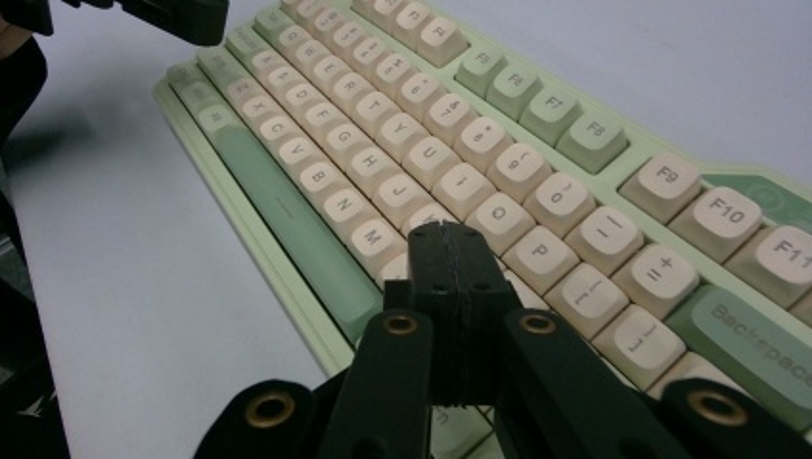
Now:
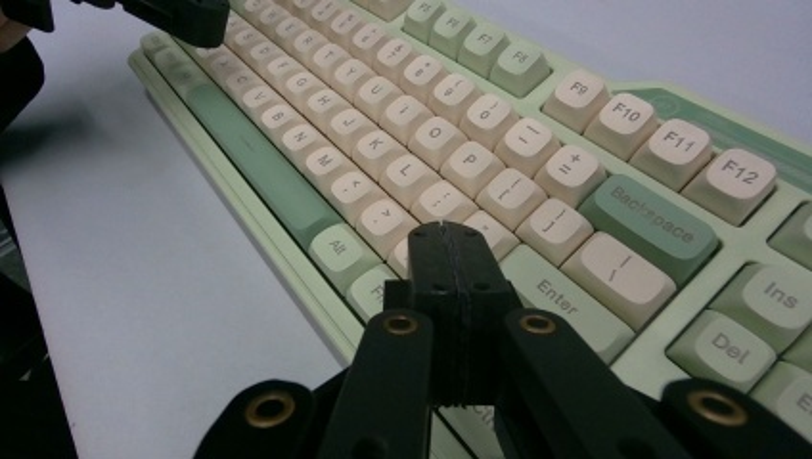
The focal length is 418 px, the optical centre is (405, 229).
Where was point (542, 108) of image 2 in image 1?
[620, 188]
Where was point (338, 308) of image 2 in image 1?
hidden
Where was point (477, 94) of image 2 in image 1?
[547, 171]
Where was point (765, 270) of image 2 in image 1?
out of view
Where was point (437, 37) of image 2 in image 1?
[496, 93]
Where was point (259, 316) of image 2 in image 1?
hidden
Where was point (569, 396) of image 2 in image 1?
on the gripper
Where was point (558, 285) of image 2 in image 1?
hidden
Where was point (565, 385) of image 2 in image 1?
on the gripper
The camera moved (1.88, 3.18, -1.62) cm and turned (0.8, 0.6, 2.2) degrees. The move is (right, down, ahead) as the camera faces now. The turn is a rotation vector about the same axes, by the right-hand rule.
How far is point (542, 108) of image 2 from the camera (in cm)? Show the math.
In image 1: (620, 188)
Lens distortion: small
Without the rotation = (620, 188) rotated by (-0.8, -0.6, -2.2) degrees = (613, 186)
Disparity in y = 186 - 108 = 78 px
Pixels from centre = 186 - 229 = -43 px
Depth = (focal length × move down - pixels from centre × move ahead) / disparity = (418 × 3.18 - (-43) × (-1.62)) / 78 = (1329.24 - 69.66) / 78 = 1259.58 / 78 = 16.1 cm
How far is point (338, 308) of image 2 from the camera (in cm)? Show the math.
In image 1: hidden, so can't triangulate
Depth by eye ≈ 13.7 cm
